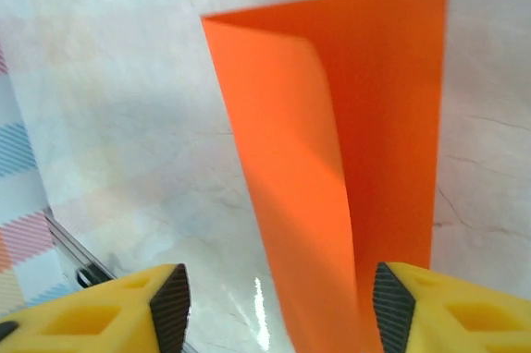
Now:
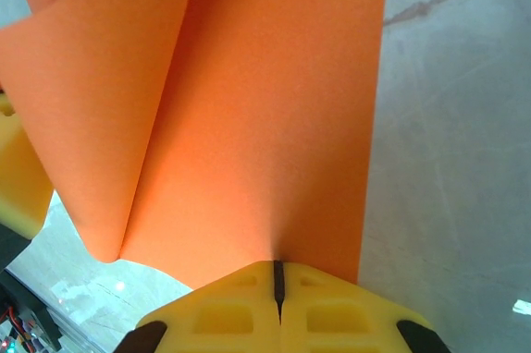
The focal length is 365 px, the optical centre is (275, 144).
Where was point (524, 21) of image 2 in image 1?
[470, 236]
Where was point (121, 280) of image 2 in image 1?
[255, 312]
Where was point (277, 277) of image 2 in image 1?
on the gripper
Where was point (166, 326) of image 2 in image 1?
on the gripper
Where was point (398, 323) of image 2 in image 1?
on the gripper
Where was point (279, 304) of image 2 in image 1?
on the gripper
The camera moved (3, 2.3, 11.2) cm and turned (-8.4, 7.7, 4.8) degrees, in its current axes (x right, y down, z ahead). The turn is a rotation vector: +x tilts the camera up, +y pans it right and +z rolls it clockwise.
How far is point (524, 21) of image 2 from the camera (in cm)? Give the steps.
In image 1: (470, 236)
Lens distortion: small
Corrected for the turn = (470, 236) rotated by (8.4, -7.7, -4.8) degrees = (412, 164)
Disparity in y = 164 - 21 = 143 px
Pixels from centre = 164 - 144 = 20 px
Depth = (focal length * move down - pixels from centre * move ahead) / disparity = (365 * 2.3 - 20 * 11.2) / 143 = (839.5 - 224) / 143 = 615.5 / 143 = 4.3 cm
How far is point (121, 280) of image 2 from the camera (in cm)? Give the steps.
In image 1: (255, 312)
Lens distortion: small
Corrected for the turn = (255, 312) rotated by (8.4, -7.7, -4.8) degrees = (219, 256)
Disparity in x = 219 - 121 = 98 px
Pixels from centre = 219 - 275 = -56 px
Depth = (focal length * move right - pixels from centre * move ahead) / disparity = (365 * 3 - (-56) * 11.2) / 98 = (1095 - (-627.2)) / 98 = 1722.2 / 98 = 17.6 cm
